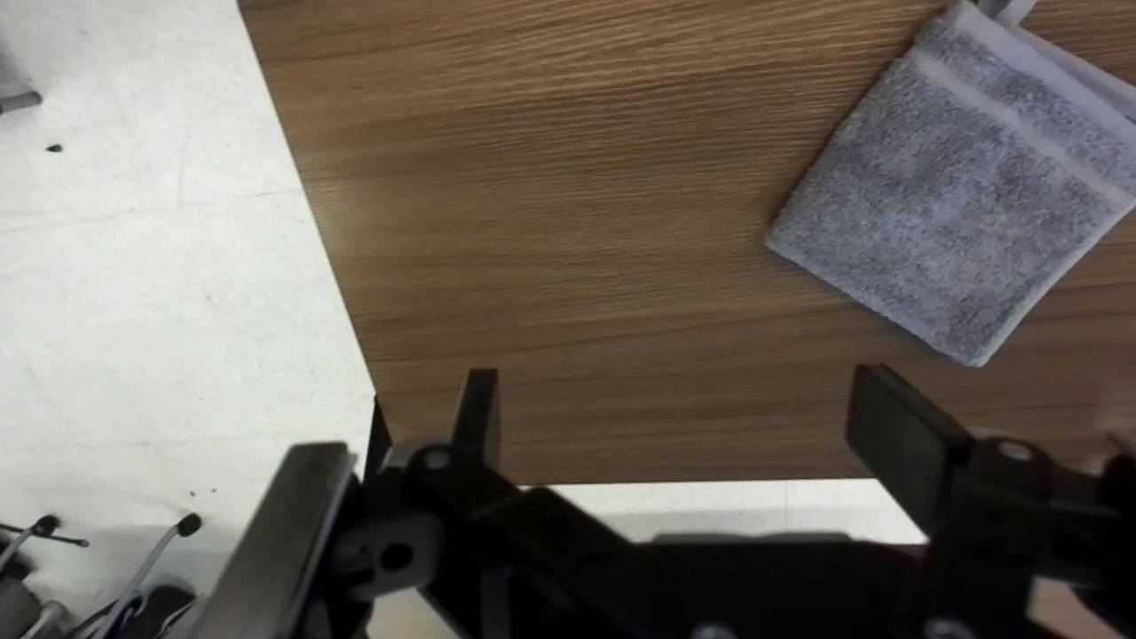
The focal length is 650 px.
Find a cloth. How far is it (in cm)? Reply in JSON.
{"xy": [950, 204], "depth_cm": 43.0}
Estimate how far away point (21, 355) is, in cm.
172.6
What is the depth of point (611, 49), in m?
0.426
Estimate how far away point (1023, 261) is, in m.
0.437
